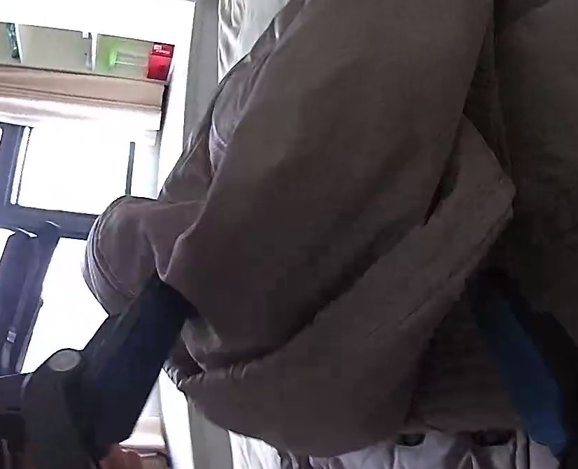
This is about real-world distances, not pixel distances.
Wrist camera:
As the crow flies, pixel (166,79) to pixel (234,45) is 167 cm.
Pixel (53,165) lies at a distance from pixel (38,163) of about 9 cm.
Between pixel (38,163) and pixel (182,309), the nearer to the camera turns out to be pixel (182,309).
